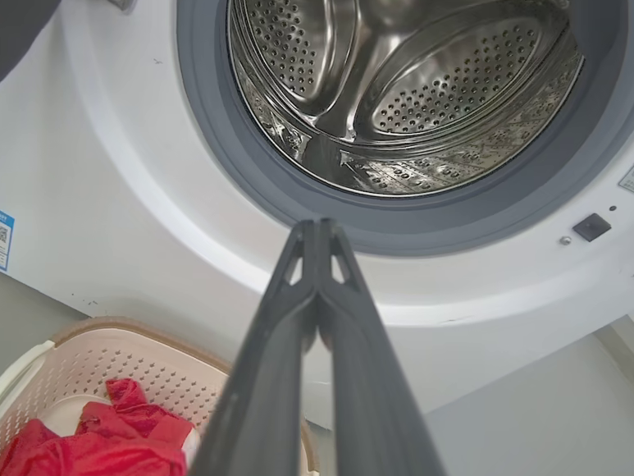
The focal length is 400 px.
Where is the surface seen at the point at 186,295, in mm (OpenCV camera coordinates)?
(-143, 63, 449)

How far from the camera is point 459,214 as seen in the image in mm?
375

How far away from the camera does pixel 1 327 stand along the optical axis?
473 mm

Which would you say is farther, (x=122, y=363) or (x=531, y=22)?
(x=531, y=22)

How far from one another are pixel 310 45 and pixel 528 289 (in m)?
0.50

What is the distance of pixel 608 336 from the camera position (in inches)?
56.99

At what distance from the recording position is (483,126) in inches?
26.37

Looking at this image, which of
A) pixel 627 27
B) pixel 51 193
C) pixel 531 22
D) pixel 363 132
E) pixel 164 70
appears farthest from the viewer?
pixel 363 132

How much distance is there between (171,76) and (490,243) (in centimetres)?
31.0

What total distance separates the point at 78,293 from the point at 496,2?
687 millimetres

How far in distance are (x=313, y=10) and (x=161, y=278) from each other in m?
0.47

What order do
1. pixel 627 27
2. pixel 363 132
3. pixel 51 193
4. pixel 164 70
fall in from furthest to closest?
pixel 363 132
pixel 51 193
pixel 164 70
pixel 627 27

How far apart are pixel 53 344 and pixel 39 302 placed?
0.623 feet

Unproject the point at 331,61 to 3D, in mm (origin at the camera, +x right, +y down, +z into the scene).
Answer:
(23, -295, 652)

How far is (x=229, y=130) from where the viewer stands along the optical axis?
33.4 centimetres

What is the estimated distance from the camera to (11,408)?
344mm

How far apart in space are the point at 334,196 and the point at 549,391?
0.99 meters

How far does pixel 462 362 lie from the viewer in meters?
0.45

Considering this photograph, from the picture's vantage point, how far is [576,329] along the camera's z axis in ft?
1.28

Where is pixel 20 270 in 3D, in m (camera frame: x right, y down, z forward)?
(-0.347, 0.038, 0.474)

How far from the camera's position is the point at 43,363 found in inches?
14.21

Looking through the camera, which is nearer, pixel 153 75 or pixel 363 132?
pixel 153 75

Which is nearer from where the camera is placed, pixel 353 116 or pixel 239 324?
pixel 239 324
